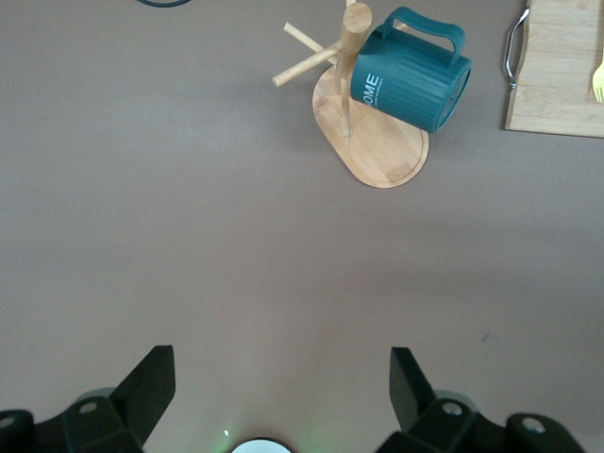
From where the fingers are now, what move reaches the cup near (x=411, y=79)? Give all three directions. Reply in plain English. The arm brings its fingertips to the cup near (x=411, y=79) by translating the gripper 11.1 centimetres right, 18.9 centimetres up and 20.0 centimetres forward.
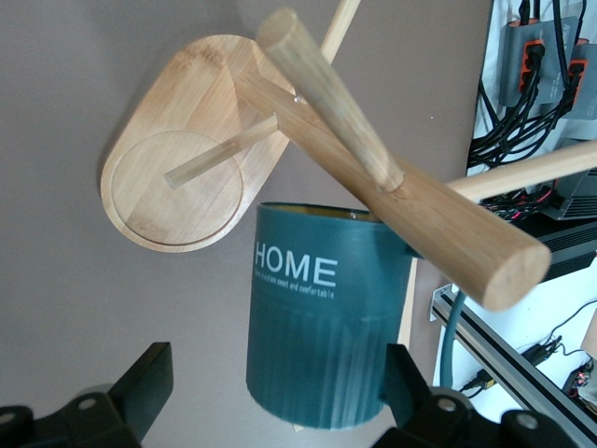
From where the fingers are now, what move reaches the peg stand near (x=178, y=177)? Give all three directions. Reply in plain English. The arm brings its fingertips to the peg stand by translating the gripper 5.8 centimetres left, 8.7 centimetres up and 4.3 centimetres forward.
